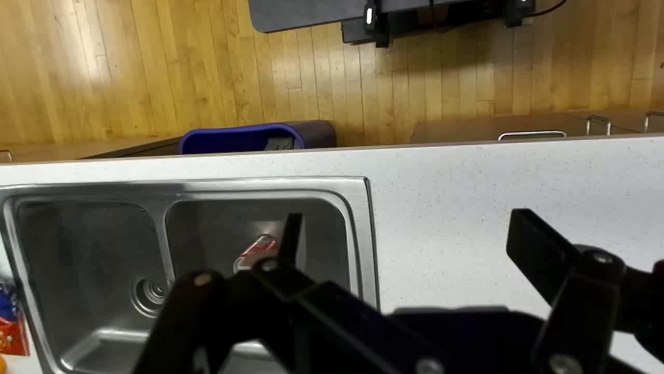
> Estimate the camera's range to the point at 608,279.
4.0 inches from the camera.
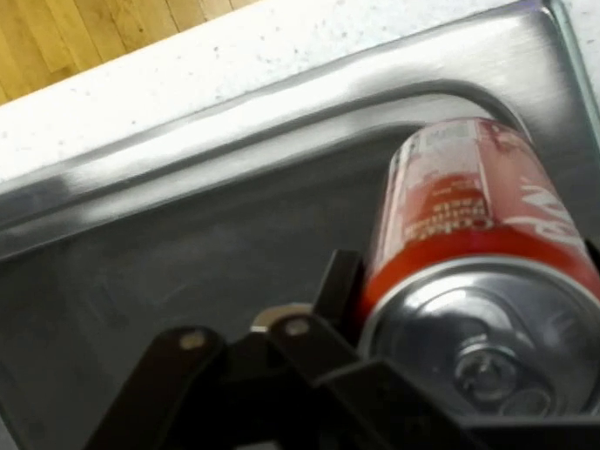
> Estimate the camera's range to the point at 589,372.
5.1 inches from the camera.
